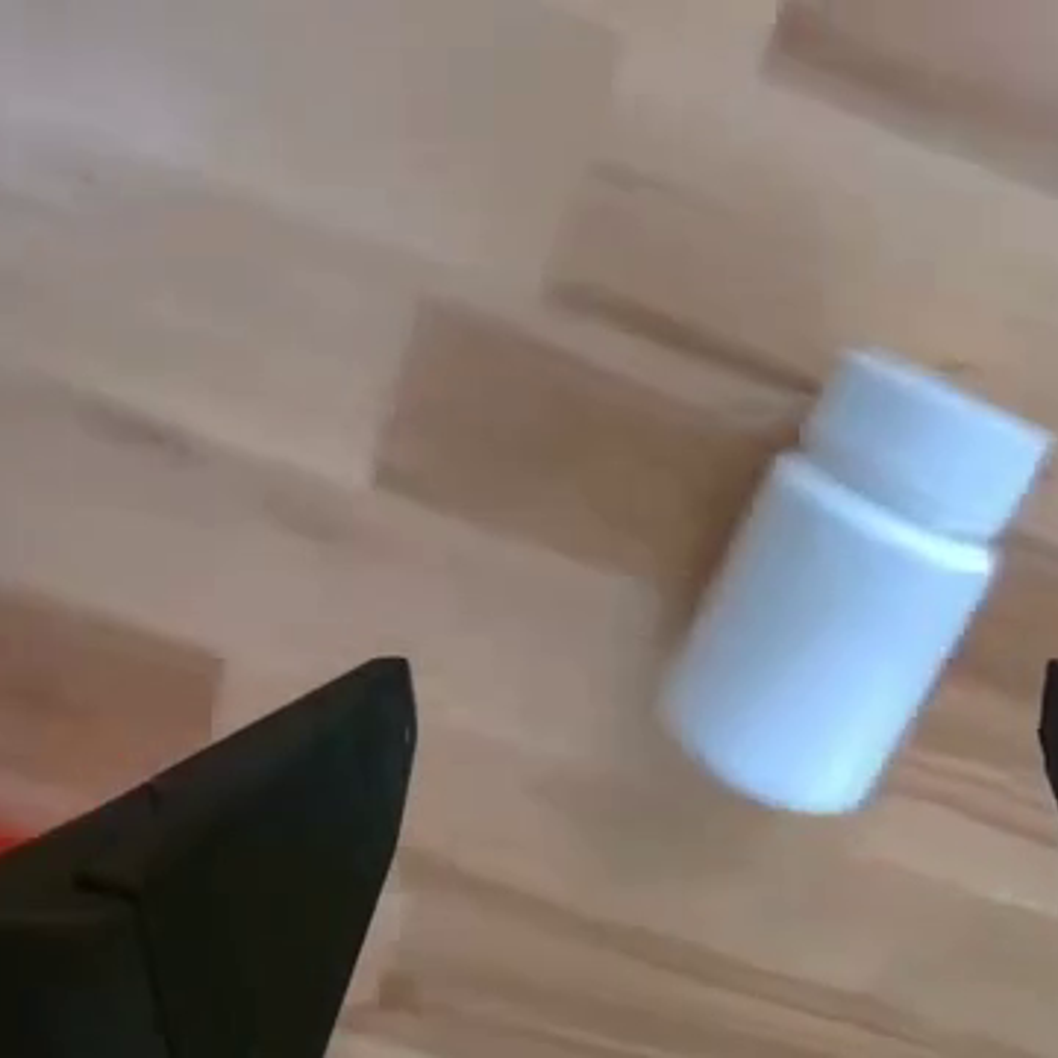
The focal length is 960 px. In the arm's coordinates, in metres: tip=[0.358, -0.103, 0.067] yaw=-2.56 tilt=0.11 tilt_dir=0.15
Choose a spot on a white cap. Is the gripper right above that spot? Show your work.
White cap: at (938, 454)
Spot straight below the gripper: (745, 554)
Offset right in the image ≈ 0.028 m
Offset up in the image ≈ 0.019 m
Image right, in the arm's axes = (cos(yaw), sin(yaw)) = (cos(-2.56), sin(-2.56)) = (-0.836, -0.549)
Image up, in the arm's axes = (-sin(yaw), cos(yaw)) = (0.549, -0.836)
Move = offset right × image right + offset up × image up = 0.028 × (-0.836, -0.549) + 0.019 × (0.549, -0.836) = (-0.013, -0.031) m
New position = tip + move = (0.358, -0.103) + (-0.013, -0.031) = (0.345, -0.134) m
Length of the move = √((-0.013)² + (-0.031)²) = 0.034 m
Lined up (within 0.02 m)? 0.034 ≥ 0.02, so no
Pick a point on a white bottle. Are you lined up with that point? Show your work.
White bottle: at (847, 592)
Spot straight below the gripper: (745, 554)
Offset right in the image ≈ 0.016 m
Offset up in the image ≈ -0.002 m
Image right, in the arm's axes = (cos(yaw), sin(yaw)) = (cos(-2.56), sin(-2.56)) = (-0.836, -0.549)
Image up, in the arm's axes = (-sin(yaw), cos(yaw)) = (0.549, -0.836)
Move = offset right × image right + offset up × image up = 0.016 × (-0.836, -0.549) + (-0.002) × (0.549, -0.836) = (-0.014, -0.007) m
New position = tip + move = (0.358, -0.103) + (-0.014, -0.007) = (0.344, -0.110) m
Length of the move = √((-0.014)² + (-0.007)²) = 0.016 m
Lined up (within 0.02 m)? 0.016 < 0.02, so yes
